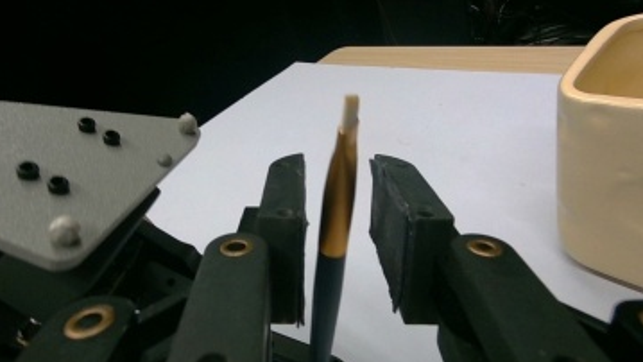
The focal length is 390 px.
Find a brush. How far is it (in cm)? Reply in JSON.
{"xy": [339, 205], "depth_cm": 8.6}
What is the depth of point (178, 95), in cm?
121.9
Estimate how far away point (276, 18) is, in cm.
148.6
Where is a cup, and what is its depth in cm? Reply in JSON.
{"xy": [622, 181], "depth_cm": 16.1}
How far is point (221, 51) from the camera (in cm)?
131.8
